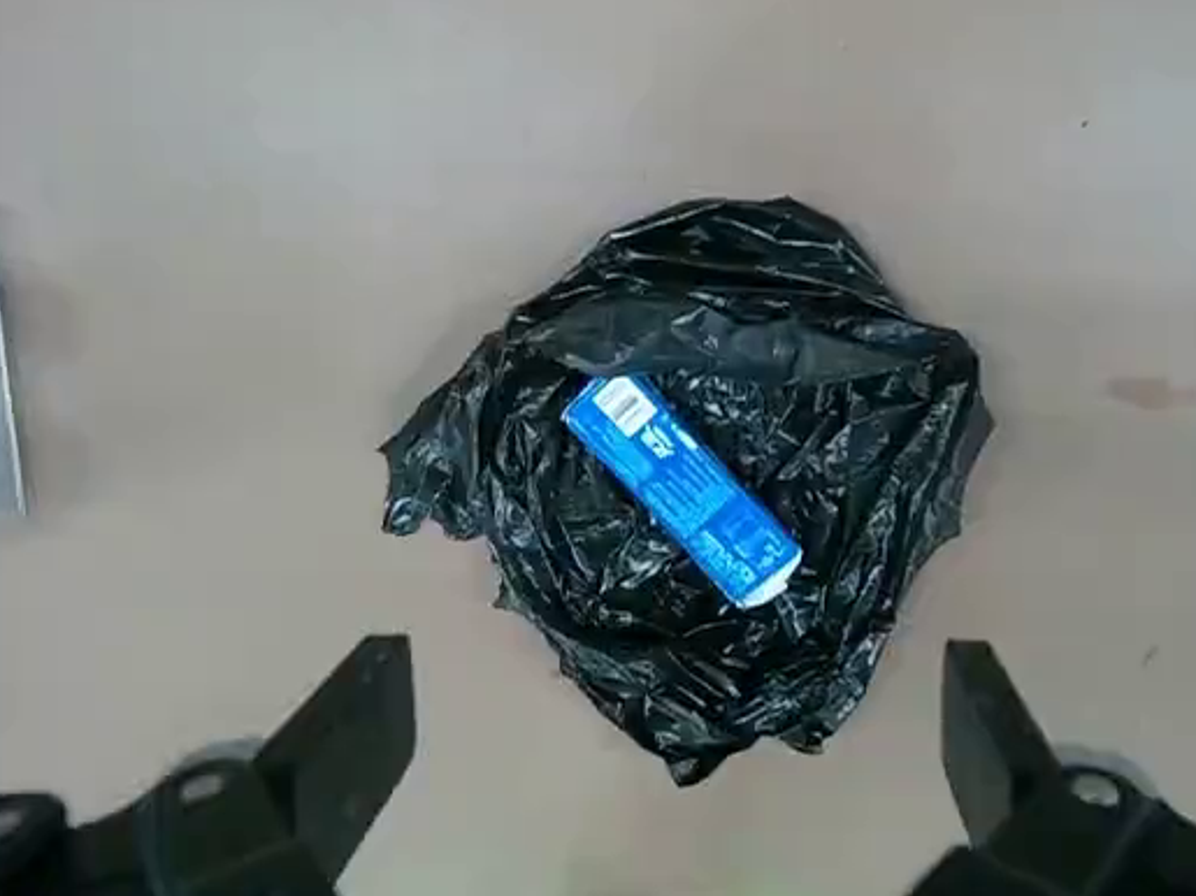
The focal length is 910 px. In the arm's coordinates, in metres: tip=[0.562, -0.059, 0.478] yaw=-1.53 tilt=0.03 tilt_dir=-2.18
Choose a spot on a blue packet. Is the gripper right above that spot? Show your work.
Blue packet: at (621, 416)
Where the gripper would land: (712, 362)
Offset right in the picture ≈ -0.060 m
Offset up in the picture ≈ -0.045 m
Picture right, in the arm's axes = (cos(yaw), sin(yaw)) = (cos(-1.53), sin(-1.53)) = (0.041, -0.999)
Picture up, in the arm's axes = (-sin(yaw), cos(yaw)) = (0.999, 0.041)
Move = offset right * picture right + offset up * picture up = -0.060 * (0.041, -0.999) + (-0.045) * (0.999, 0.041) = (-0.047, 0.058) m
New position = tip + move = (0.562, -0.059) + (-0.047, 0.058) = (0.515, -0.001) m
Distance to move = sqrt((-0.047)^2 + 0.058^2) = 0.075 m
Lined up (within 0.02 m)? 0.075 >= 0.02, so no
